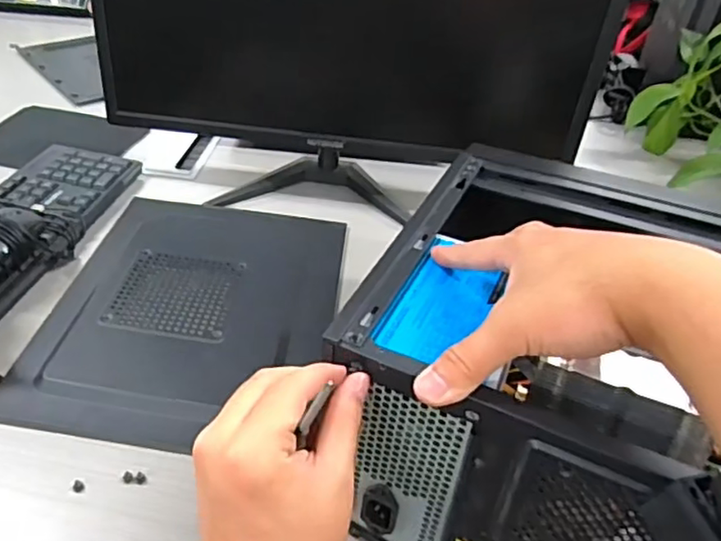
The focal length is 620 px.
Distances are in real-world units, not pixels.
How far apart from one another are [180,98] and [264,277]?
297mm

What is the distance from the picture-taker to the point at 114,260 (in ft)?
2.03

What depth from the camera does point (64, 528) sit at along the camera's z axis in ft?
1.38

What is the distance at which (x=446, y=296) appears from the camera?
398 millimetres

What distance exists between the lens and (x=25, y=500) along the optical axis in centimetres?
42.4

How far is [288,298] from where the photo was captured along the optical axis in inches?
23.94

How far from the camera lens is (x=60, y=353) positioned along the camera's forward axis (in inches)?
20.21

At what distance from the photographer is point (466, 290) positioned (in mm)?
404

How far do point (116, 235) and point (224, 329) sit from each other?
19.3 centimetres

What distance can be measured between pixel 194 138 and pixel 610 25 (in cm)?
55.3

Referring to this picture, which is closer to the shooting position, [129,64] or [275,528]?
[275,528]

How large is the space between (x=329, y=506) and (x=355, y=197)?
0.54 m

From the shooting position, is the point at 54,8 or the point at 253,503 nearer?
the point at 253,503

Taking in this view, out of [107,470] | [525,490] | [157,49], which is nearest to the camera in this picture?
[525,490]

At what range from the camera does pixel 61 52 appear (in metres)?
1.12

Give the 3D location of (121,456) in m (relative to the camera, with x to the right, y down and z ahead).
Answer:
(-0.181, 0.140, 0.456)

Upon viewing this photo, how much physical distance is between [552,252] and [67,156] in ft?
2.18

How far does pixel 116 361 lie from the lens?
517mm

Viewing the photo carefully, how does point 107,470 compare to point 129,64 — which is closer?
point 107,470

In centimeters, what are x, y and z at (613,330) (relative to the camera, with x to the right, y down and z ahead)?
(10.7, 2.5, 28.7)

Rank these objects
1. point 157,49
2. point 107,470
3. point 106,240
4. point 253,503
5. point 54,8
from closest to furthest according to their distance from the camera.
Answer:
point 253,503 → point 107,470 → point 106,240 → point 157,49 → point 54,8

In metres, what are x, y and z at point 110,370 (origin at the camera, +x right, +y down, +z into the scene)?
(-0.214, 0.084, 0.508)

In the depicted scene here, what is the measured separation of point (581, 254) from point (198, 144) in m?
0.69
